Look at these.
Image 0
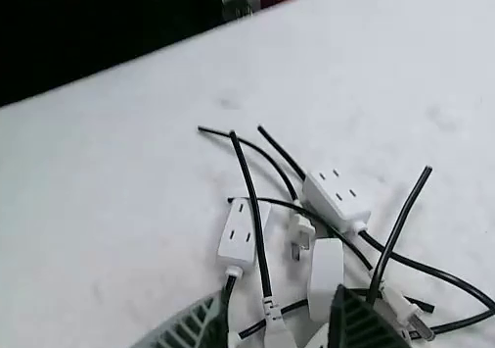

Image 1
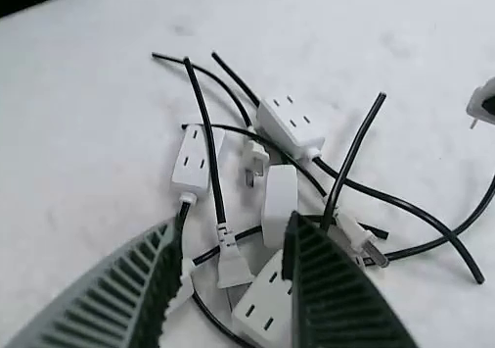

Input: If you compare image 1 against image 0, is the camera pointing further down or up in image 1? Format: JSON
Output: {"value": "down"}
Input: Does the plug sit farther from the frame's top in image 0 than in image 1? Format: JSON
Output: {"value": "yes"}
